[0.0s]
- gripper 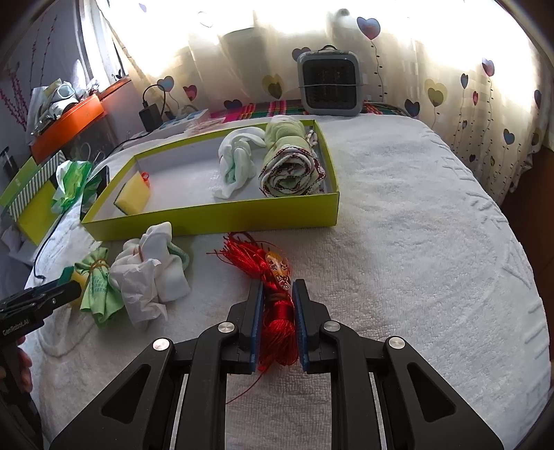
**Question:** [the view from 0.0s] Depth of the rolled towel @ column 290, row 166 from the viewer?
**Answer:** 0.160 m.

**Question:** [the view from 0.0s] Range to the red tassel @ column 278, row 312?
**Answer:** 0.101 m.

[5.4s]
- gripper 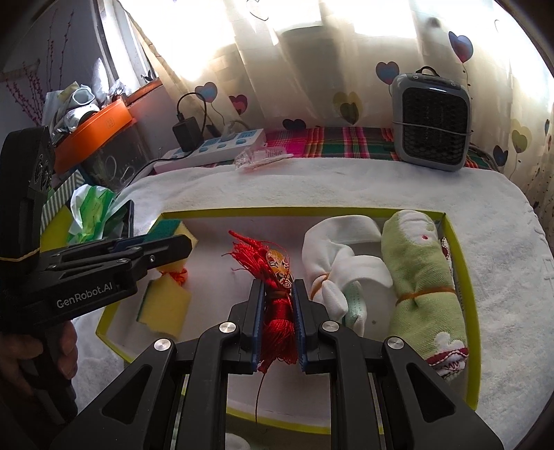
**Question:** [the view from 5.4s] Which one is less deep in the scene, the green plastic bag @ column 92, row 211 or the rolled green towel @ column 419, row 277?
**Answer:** The rolled green towel.

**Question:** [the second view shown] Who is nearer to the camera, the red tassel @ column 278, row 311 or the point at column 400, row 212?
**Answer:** The red tassel @ column 278, row 311.

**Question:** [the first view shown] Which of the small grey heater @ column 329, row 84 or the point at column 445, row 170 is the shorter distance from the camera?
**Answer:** The point at column 445, row 170.

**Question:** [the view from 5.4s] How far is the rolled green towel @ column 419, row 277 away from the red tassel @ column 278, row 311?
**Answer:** 0.079 m.

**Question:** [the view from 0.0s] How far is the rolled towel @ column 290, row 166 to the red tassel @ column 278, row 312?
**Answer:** 0.108 m.

